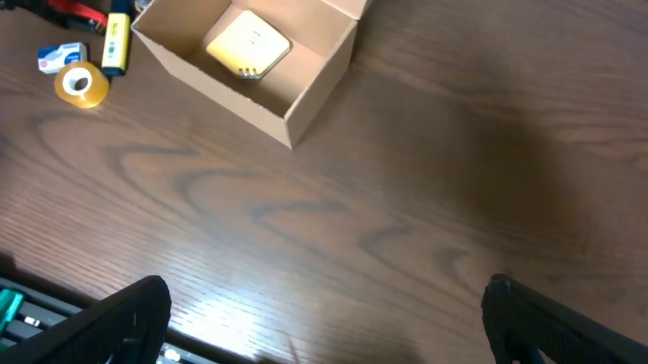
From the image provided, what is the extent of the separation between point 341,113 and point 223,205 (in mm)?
188

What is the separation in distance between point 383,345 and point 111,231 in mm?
345

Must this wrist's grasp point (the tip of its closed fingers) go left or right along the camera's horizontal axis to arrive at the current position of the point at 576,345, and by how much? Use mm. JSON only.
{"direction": "right", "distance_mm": 48}

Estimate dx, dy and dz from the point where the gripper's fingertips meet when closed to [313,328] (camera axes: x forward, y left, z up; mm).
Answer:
(280, 9, -134)

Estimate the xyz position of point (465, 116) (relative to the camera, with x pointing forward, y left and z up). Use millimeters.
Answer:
(426, -188, 83)

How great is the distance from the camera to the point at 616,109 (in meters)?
0.43

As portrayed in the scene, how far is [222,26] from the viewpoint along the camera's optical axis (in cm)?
44.1

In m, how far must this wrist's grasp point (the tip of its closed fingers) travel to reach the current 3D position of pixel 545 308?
0.06

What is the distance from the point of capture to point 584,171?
41.6cm

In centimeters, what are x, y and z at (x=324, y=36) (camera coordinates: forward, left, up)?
(41.0, -0.4, 18.0)

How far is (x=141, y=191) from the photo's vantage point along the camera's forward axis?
0.40 meters

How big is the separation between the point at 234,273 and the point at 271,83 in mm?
243

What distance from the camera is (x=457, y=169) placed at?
0.41m

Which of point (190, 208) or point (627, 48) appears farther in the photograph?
point (627, 48)

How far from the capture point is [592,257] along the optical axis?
39.6 cm

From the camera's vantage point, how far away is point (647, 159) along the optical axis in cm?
42.1

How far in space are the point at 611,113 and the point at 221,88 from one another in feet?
1.63

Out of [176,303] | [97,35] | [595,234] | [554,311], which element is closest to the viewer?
[554,311]

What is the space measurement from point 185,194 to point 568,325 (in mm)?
396

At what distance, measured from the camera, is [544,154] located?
419 millimetres

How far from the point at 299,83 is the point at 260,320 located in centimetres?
29.5

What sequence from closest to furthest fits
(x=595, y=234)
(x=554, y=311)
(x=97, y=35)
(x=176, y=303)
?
(x=554, y=311), (x=176, y=303), (x=595, y=234), (x=97, y=35)

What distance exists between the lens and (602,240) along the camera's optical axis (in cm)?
40.0

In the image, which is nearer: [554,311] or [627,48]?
[554,311]

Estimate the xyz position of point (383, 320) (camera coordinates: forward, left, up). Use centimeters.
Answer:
(37.8, -7.2, -16.1)

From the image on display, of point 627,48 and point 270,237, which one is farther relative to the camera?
point 627,48

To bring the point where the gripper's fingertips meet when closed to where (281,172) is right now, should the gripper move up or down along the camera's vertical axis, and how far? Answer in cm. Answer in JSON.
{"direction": "up", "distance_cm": 4.5}
